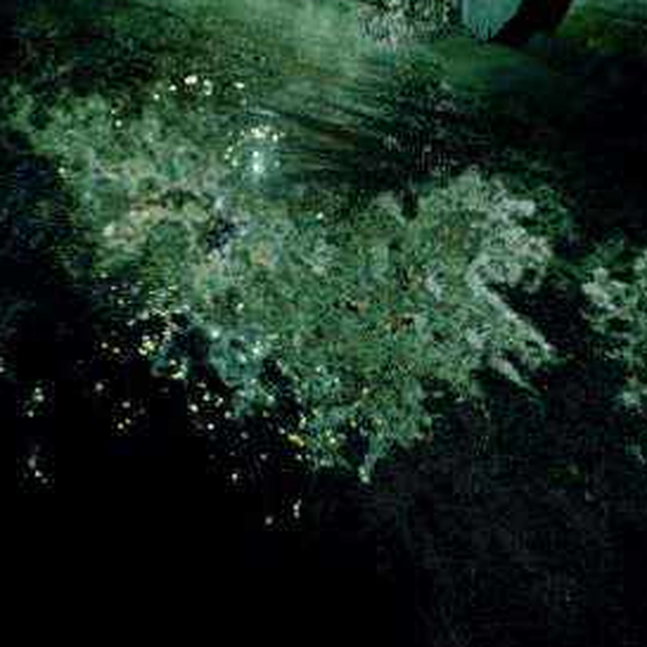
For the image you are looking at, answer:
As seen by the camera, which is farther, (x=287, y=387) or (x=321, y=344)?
(x=321, y=344)

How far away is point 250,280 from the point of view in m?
1.99

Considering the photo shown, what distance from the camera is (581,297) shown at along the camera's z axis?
243cm

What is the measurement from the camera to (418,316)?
2001 millimetres

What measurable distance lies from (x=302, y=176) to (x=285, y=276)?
3.46 ft

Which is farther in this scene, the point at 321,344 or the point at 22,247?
the point at 321,344

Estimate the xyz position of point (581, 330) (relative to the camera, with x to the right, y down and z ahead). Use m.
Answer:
(0.77, 0.02, 2.16)

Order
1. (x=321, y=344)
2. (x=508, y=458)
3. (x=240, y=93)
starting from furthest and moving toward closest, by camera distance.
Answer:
(x=240, y=93) > (x=321, y=344) > (x=508, y=458)

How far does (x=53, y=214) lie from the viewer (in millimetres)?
1760

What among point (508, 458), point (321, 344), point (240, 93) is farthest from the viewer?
point (240, 93)

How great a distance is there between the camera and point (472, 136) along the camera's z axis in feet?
14.2

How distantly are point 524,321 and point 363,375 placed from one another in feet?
2.25

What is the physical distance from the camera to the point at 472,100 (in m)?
5.47

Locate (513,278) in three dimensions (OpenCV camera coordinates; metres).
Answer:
(0.64, -0.15, 2.45)

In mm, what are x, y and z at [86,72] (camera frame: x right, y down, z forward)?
(-917, -1003, 3150)

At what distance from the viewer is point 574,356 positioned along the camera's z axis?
6.49 feet

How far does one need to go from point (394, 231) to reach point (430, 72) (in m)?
4.50

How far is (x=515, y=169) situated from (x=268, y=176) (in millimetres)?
1378

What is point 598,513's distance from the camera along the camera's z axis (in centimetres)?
150

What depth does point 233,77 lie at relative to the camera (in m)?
4.75

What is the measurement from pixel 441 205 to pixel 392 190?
8.5 inches

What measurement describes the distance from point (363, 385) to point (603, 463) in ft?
1.83
